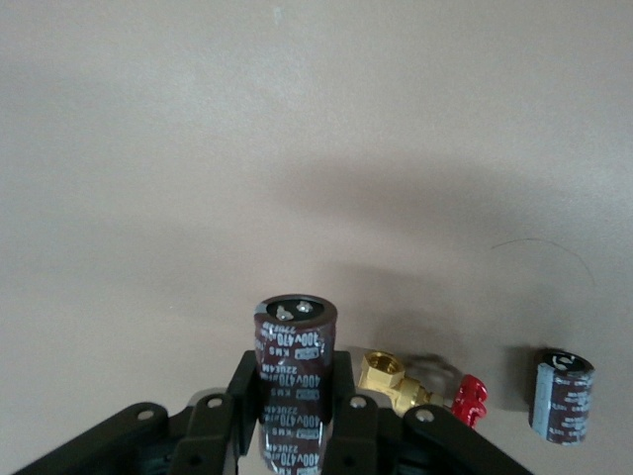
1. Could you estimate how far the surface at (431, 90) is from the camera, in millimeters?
Around 213 mm.
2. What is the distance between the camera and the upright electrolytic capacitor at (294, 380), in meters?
Its depth is about 0.128 m.
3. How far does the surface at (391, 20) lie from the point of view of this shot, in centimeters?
It's roughly 20.8 cm from the lens.
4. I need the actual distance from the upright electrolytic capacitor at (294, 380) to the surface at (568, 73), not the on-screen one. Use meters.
Roughly 0.212 m.
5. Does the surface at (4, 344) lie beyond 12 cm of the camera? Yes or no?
Yes.
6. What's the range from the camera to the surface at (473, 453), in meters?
The depth is 0.093 m.
